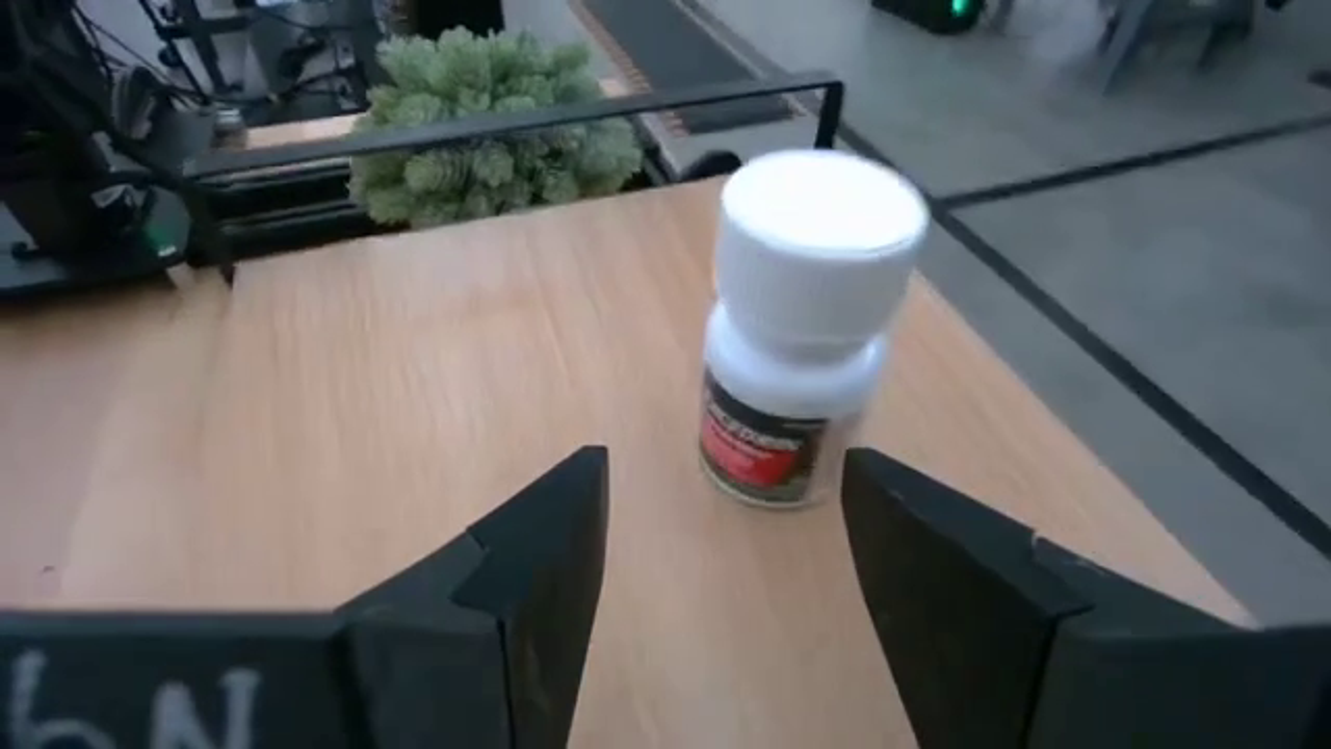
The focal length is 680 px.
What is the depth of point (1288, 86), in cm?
222.9
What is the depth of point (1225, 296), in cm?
146.0
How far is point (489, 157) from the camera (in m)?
0.33
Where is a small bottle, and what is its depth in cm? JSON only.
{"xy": [824, 217], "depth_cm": 10.1}
